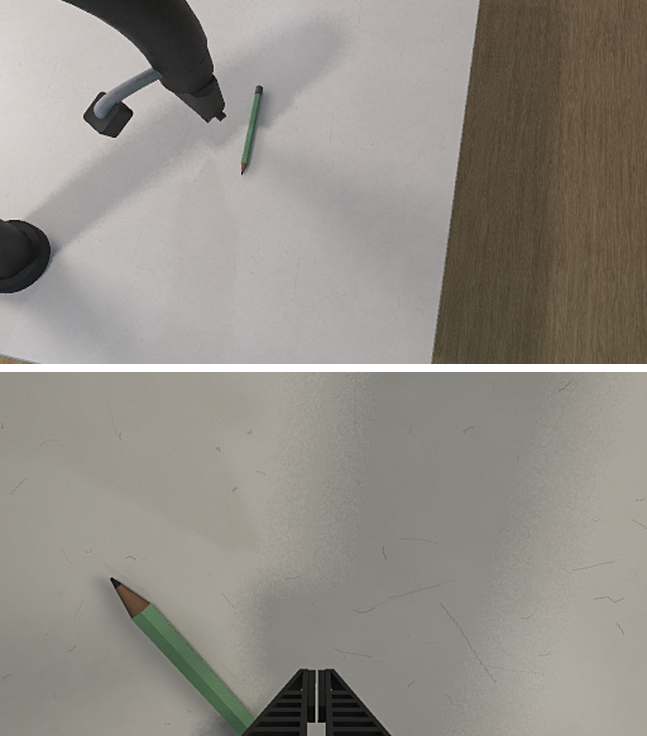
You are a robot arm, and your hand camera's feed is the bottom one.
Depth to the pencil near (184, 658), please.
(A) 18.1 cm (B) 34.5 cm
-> (A)
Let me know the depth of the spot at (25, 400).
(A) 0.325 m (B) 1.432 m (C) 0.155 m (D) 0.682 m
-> (C)
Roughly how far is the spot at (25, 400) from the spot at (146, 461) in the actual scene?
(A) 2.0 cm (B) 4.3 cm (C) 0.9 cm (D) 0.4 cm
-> (B)
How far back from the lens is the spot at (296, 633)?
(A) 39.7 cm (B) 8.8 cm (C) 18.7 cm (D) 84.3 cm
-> (C)
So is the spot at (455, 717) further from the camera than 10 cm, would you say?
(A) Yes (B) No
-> (A)
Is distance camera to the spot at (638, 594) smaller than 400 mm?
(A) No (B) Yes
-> (B)
